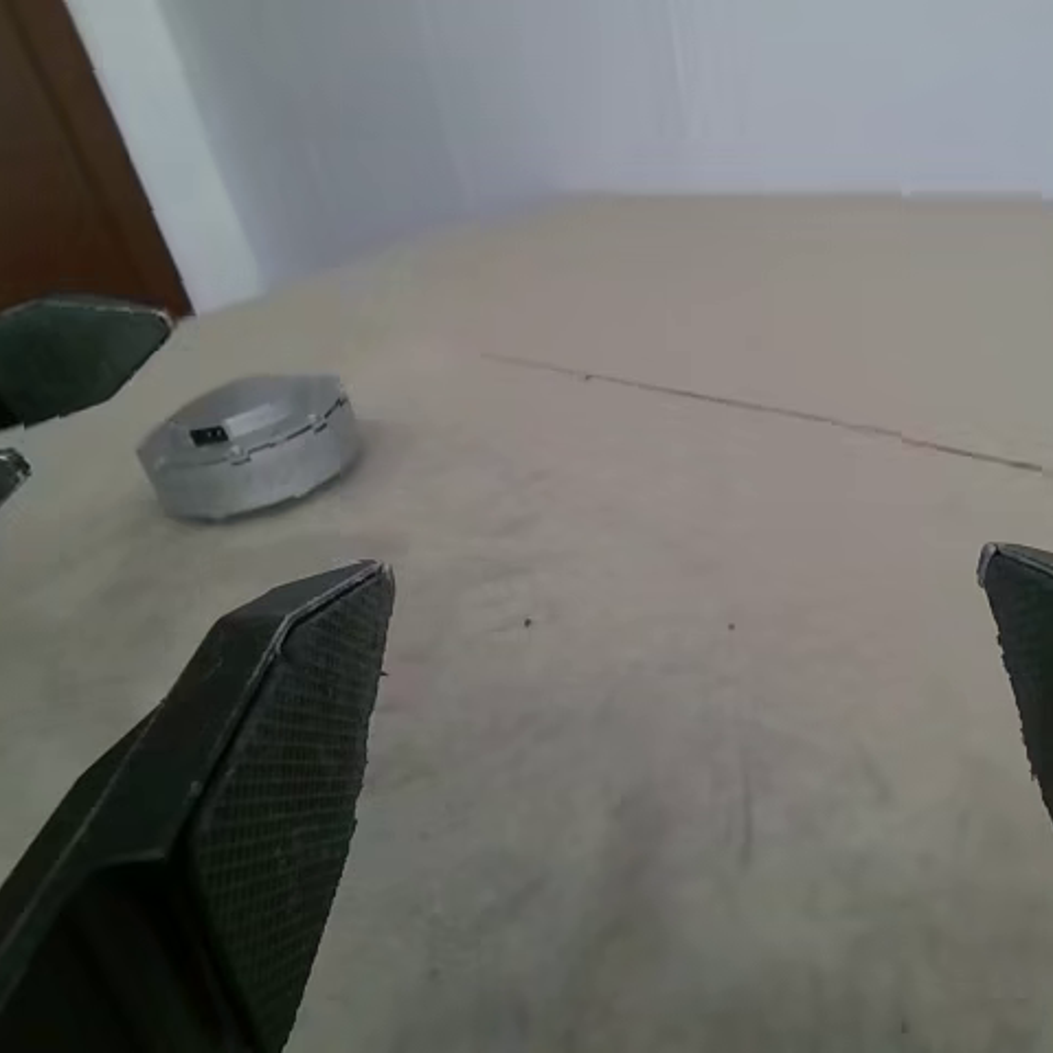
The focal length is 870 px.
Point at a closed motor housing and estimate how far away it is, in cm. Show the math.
Position in the image: (251, 444)
Endpoints: (147, 478), (351, 410)
Span in the image = sqrt((351 - 147)**2 + (478 - 410)**2) = 215 px
Actual span ~ 8.6 cm
Distance = focal length * actual span / span in the image = 870 * 8.6 / 215 = 34.8 cm
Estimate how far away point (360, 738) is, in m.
0.090
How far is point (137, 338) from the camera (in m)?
0.219
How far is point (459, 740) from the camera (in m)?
0.219
